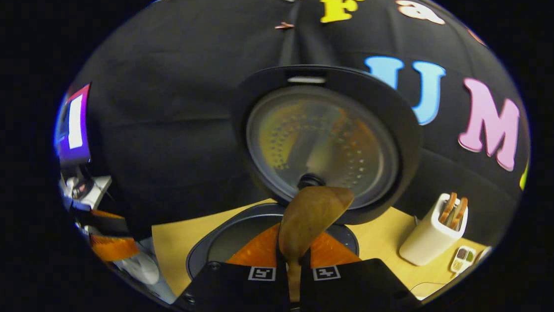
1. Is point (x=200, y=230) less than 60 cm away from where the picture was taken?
yes
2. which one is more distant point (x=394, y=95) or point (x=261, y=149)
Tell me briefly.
Point (x=261, y=149) is the more distant one.
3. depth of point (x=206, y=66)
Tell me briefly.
The camera is 69.3 cm from point (x=206, y=66).
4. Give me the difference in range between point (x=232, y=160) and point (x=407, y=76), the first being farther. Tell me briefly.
Something like 64.6 cm.
